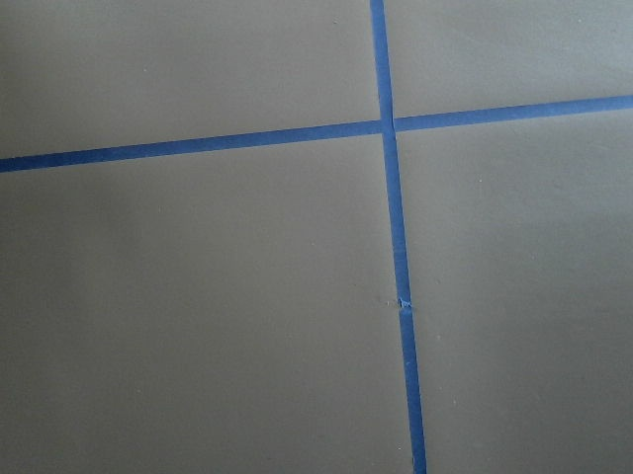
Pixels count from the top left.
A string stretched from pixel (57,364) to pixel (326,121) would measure 27.3 centimetres.
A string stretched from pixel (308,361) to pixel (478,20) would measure 28.1 centimetres.
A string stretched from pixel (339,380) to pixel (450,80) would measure 23.7 centimetres.
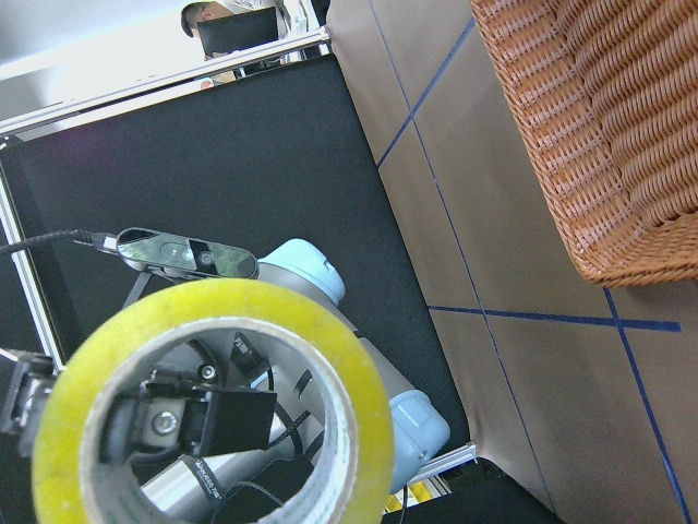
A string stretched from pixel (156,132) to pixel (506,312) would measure 100.5 centimetres.
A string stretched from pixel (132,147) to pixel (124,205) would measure 15.4 centimetres.
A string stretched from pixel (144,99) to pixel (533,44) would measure 111.9 centimetres.
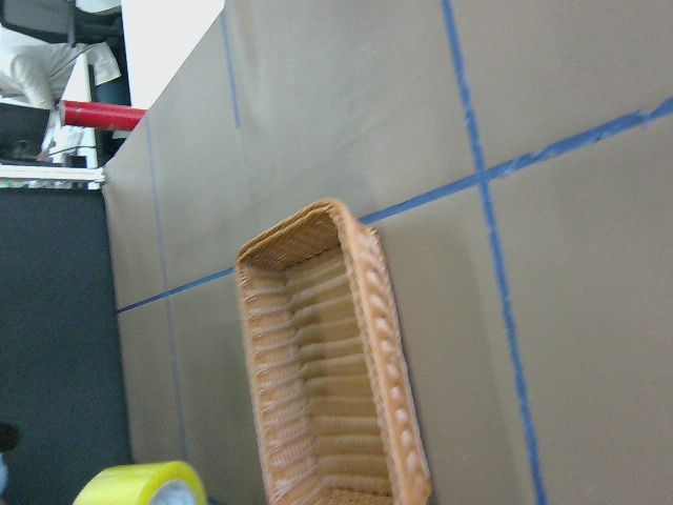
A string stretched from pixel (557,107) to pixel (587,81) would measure 2.6 centimetres.
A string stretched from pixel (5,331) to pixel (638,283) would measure 137.0 centimetres.
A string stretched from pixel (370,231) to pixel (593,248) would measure 22.3 centimetres.
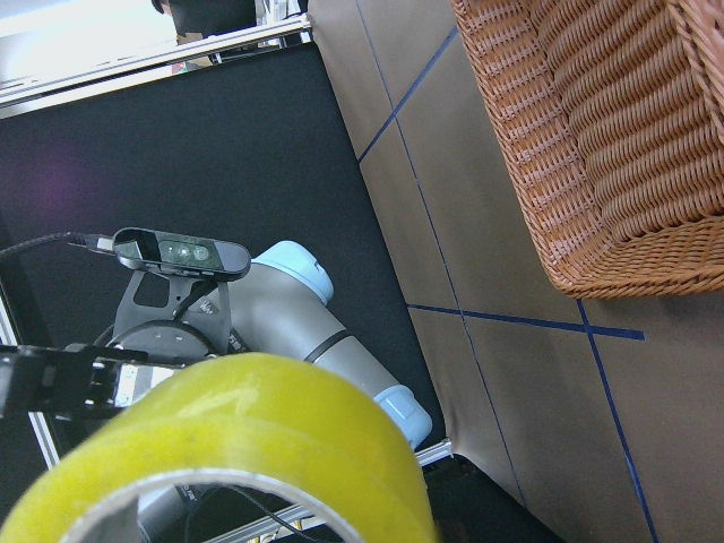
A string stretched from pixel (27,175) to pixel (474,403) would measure 118.3 centimetres.
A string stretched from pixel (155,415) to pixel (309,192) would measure 130.4 centimetres.
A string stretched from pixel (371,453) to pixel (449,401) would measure 124.8 centimetres.
